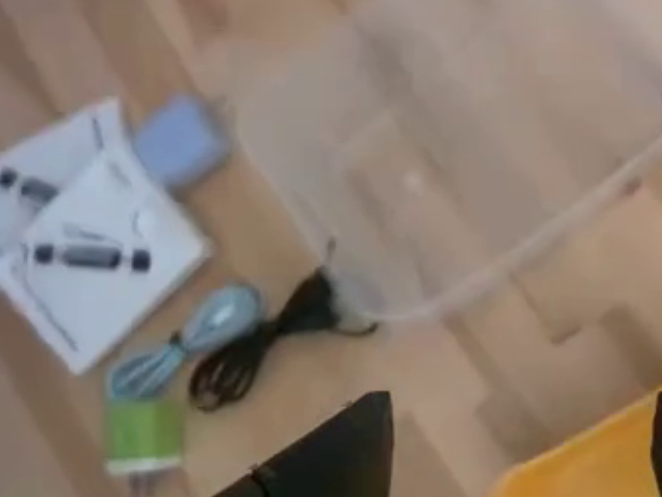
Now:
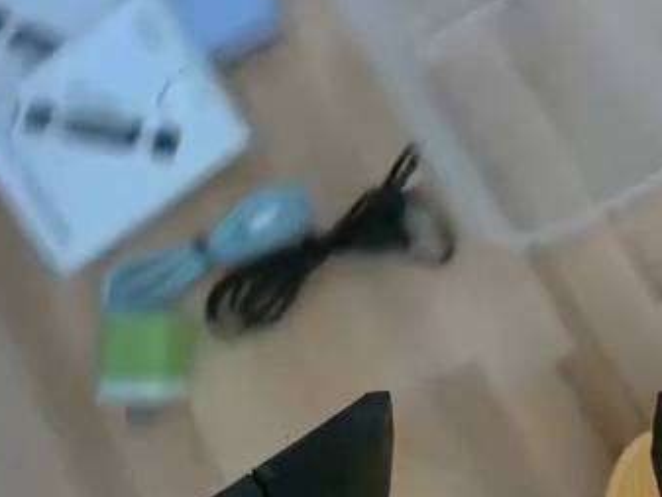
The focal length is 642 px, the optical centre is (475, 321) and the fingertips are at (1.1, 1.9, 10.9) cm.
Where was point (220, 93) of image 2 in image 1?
[179, 216]
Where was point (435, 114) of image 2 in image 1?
[354, 208]
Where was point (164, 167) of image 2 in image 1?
[141, 282]
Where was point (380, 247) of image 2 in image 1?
[316, 326]
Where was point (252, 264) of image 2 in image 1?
[220, 350]
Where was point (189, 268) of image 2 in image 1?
[171, 358]
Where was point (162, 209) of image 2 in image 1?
[145, 314]
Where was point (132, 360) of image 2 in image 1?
[134, 437]
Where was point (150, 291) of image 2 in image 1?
[143, 380]
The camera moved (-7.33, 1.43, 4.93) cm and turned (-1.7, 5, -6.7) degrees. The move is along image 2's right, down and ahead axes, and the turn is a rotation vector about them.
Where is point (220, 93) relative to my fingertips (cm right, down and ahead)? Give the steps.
Match in image 1: (179, 216)
Lens distortion: small
Without the rotation = (179, 216) rotated by (1.7, -5, 6.7) degrees = (122, 152)
Disparity in x = 122 − 220 = -98 px
Pixels from centre = 122 − 475 = -353 px
Depth = (focal length × move right − pixels from centre × move ahead) / disparity = (642 × (-7.33) − (-353) × 4.93) / (-98) = (-4705.86 − (-1740.29)) / (-98) = -2965.57 / (-98) = 30.3 cm
Right of the camera ≈ -12.1 cm
Down from the camera ≈ -10.9 cm
From the fingertips = (right, down, depth) − fingertips = (-12.1, -10.9, 30.3) − (1.1, 1.9, 10.9) = (-13.2, -12.8, 19.4) cm
Between the fingers? no
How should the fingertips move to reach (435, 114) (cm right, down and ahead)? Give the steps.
Match in image 1: (354, 208)
Lens distortion: small
Without the rotation = (354, 208) rotated by (1.7, -5, 6.7) degrees = (310, 169)
Disparity in x = 310 − 435 = -125 px
Pixels from centre = 310 − 475 = -165 px
Depth = (focal length × move right − pixels from centre × move ahead) / disparity = (642 × (-7.33) − (-165) × 4.93) / (-125) = (-4705.86 − (-813.45)) / (-125) = -3892.41 / (-125) = 31.1 cm
Right of the camera = (x − centre x) × depth / focal length = (435 − 475) × 31.1 / 642 = -1.9 cm
Down from the camera = (y − centre y) × depth / focal length = (114 − 321) × 31.1 / 642 = -10.0 cm
From the fingertips = (right, down, depth) − fingertips = (-1.9, -10.0, 31.1) − (1.1, 1.9, 10.9) = (-3.0, -11.9, 20.2) cm
Between the fingers? no
